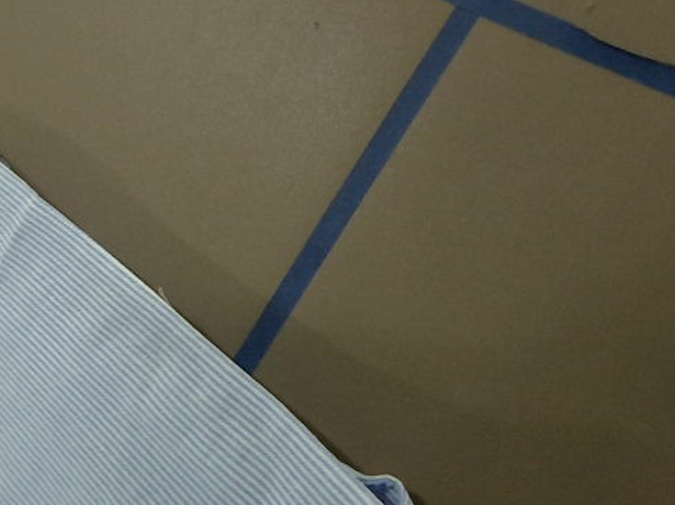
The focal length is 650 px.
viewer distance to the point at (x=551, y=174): 22.1 cm
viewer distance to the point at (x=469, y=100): 23.5 cm
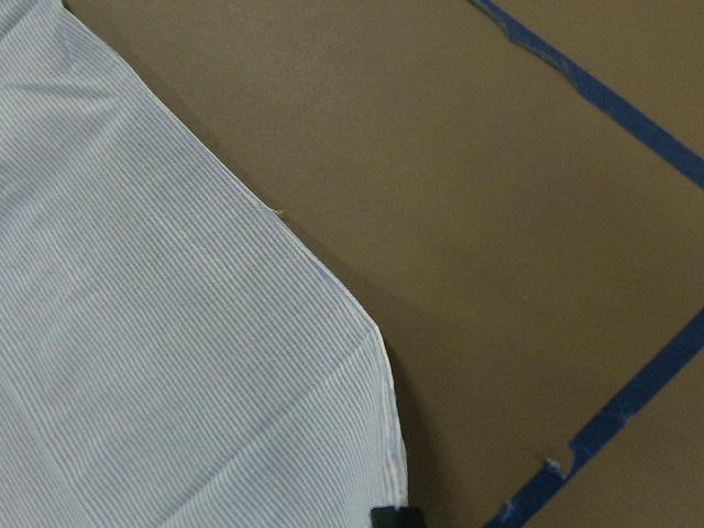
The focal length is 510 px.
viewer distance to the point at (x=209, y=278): 24.4 cm
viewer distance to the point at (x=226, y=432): 22.7 cm
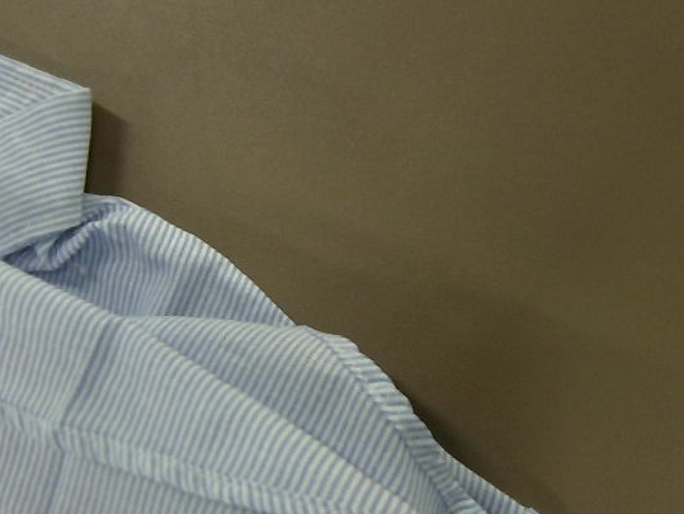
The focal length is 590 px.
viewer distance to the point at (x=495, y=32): 18.9 cm
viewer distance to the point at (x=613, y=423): 17.4 cm
